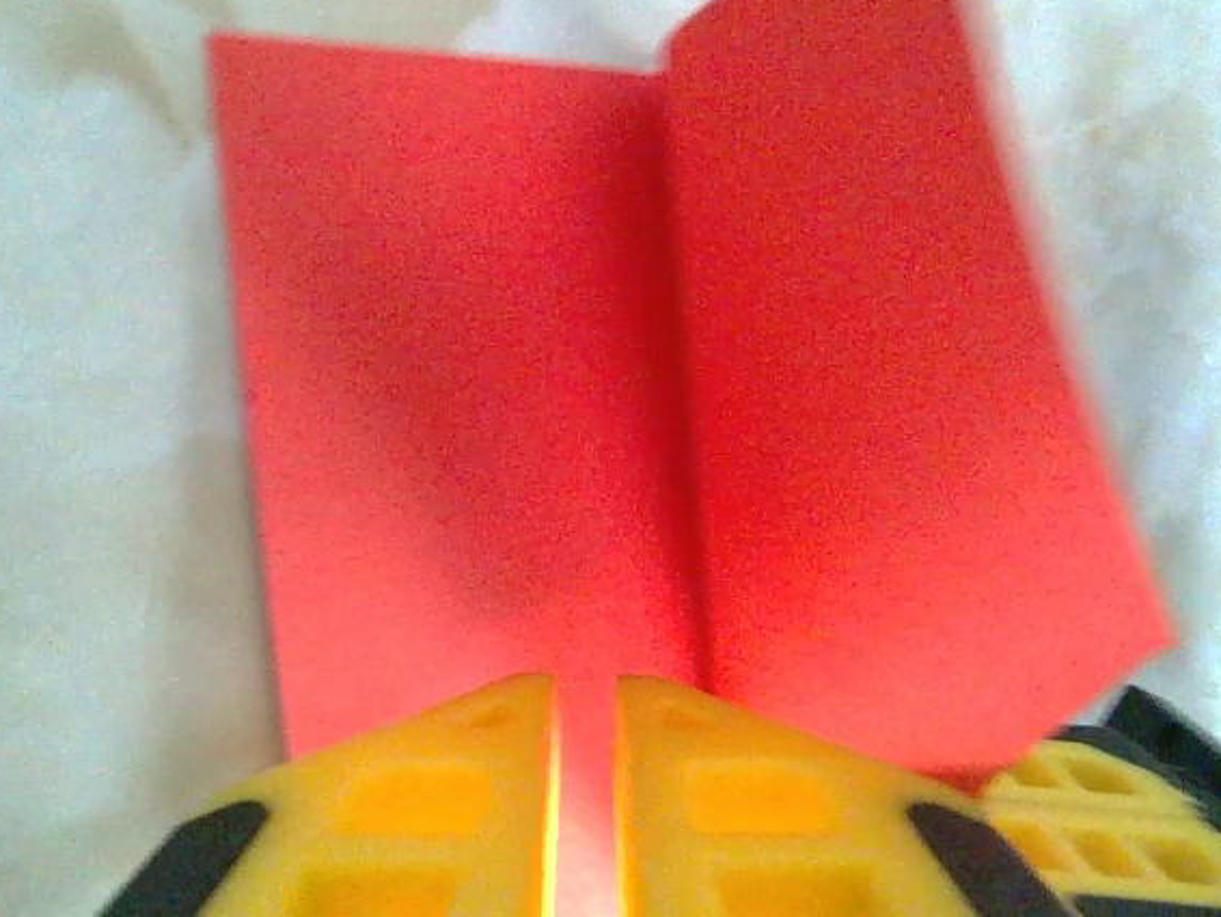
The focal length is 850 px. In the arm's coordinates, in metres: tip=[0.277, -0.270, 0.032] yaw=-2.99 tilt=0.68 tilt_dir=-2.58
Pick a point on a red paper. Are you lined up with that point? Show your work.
Red paper: pixel (551, 357)
Going straight down, the gripper lands at: (506, 656)
Gap right in the picture ≈ 0.007 m
Gap up in the picture ≈ 0.037 m
Picture right, in the arm's axes = (cos(yaw), sin(yaw)) = (cos(-2.99), sin(-2.99)) = (-0.989, -0.151)
Picture up, in the arm's axes = (-sin(yaw), cos(yaw)) = (0.151, -0.989)
Move = gap right × picture right + gap up × picture up = 0.007 × (-0.989, -0.151) + 0.037 × (0.151, -0.989) = (-0.001, -0.038) m
Goal = tip + move = (0.277, -0.270) + (-0.001, -0.038) = (0.276, -0.308) m
Distance to move = √((-0.001)² + (-0.038)²) = 0.038 m
Lined up (within 0.02 m)? 0.038 ≥ 0.02, so no
